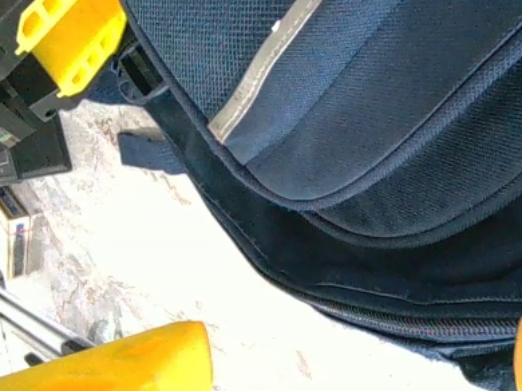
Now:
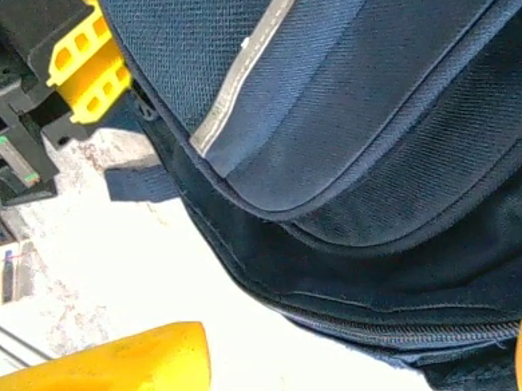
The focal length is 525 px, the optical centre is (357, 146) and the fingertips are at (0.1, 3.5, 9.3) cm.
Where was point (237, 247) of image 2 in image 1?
[258, 234]
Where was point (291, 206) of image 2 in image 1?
[315, 196]
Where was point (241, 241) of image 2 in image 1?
[262, 229]
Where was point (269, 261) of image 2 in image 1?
[293, 251]
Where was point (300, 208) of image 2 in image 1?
[326, 198]
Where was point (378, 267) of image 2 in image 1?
[408, 258]
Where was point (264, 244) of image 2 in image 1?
[287, 233]
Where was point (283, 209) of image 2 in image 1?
[307, 199]
